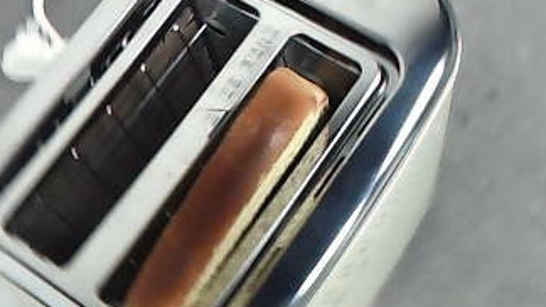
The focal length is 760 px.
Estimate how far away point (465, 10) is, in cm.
52.3
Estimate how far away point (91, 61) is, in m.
0.335
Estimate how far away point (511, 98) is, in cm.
49.8
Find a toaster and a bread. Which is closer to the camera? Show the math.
Toaster: at (27, 257), depth: about 30.3 cm
Bread: at (270, 130), depth: about 27.3 cm
Comparison: 27.3 < 30.3
Answer: bread
